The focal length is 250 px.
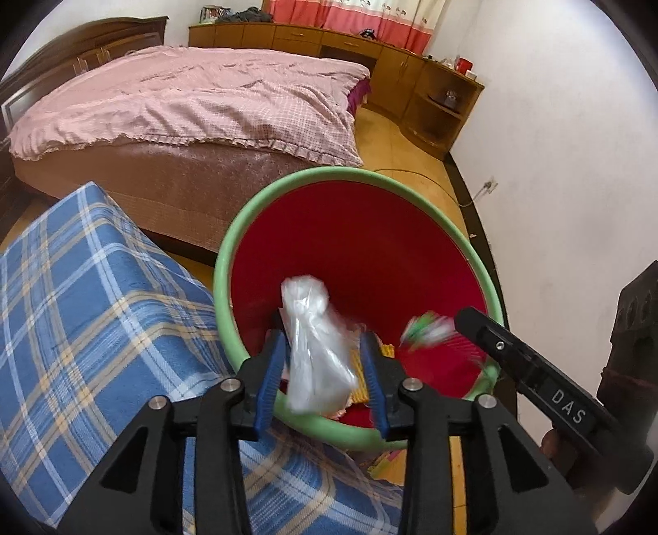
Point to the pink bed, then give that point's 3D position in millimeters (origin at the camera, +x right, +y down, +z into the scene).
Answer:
[185,103], at (-357, -430, 463)

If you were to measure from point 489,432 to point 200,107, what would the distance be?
706 mm

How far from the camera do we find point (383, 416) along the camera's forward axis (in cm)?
6.9

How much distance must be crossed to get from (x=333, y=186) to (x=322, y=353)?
18.5 centimetres

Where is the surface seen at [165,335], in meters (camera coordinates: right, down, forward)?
(-0.108, 0.043, 0.143)

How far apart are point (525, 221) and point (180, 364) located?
1.237m

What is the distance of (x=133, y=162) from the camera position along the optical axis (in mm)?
473

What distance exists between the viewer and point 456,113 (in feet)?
5.105

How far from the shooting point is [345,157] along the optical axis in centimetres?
48.5

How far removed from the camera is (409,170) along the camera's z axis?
157.2cm

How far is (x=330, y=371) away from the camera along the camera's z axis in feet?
0.321

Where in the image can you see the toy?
(428, 329)

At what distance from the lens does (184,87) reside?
605 millimetres

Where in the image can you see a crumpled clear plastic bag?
(317,350)

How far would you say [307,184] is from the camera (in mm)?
228

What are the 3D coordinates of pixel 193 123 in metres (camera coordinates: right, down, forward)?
(-0.312, -0.350, 0.460)

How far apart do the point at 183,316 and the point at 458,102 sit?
2363 millimetres

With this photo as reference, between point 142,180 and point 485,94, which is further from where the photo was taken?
point 485,94

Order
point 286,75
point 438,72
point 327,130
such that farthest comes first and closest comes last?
point 438,72 > point 286,75 > point 327,130

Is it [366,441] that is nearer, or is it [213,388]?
[213,388]

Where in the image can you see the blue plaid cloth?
(82, 309)
